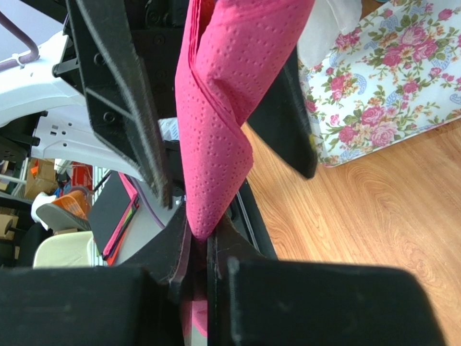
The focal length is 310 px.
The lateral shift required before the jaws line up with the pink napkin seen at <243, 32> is 1 cm right.
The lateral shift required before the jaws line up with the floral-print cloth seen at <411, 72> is 28 cm right.
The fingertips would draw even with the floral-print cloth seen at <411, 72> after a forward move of 28 cm.
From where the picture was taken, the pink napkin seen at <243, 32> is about 7 cm away.
